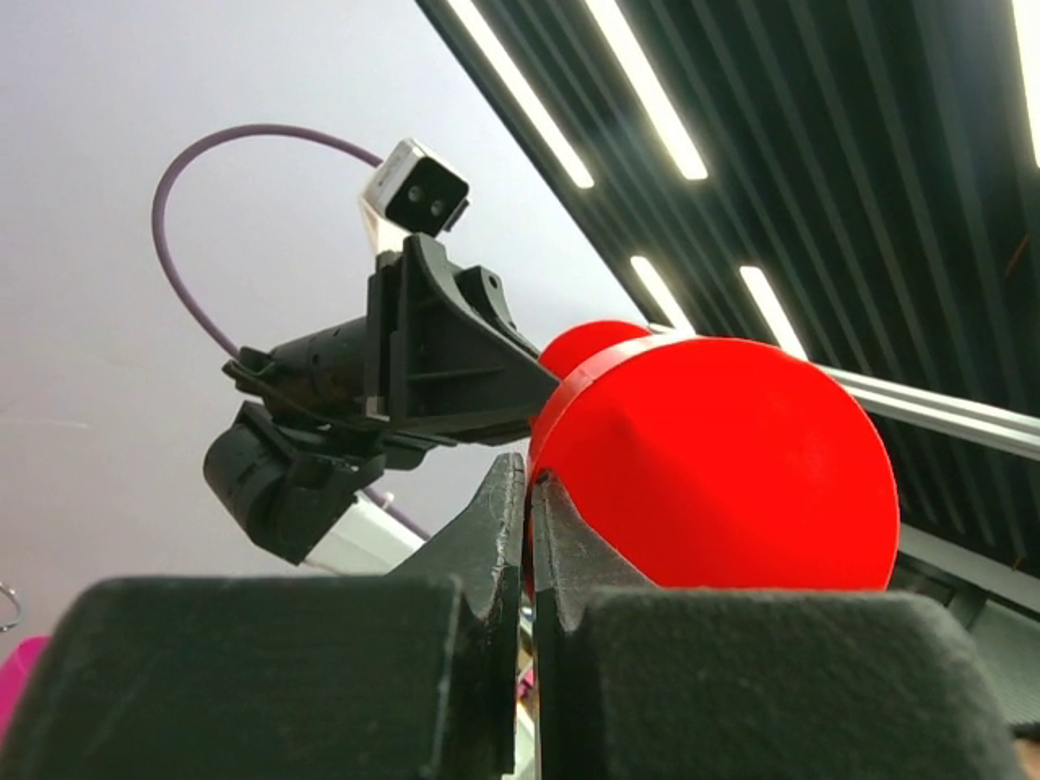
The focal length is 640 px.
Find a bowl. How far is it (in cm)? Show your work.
Position in the image: (732, 472)
Opposite edges: (530, 459), (891, 466)
Span in the image = √((891 - 530)² + (466 - 459)²) = 361 px
Real span ≈ 8.7 cm
Depth = focal length · real span / span in the image = 640 · 8.7 / 361 = 15.4 cm
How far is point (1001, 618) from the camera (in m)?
3.427
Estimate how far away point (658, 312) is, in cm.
385.6
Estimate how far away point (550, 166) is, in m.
3.322
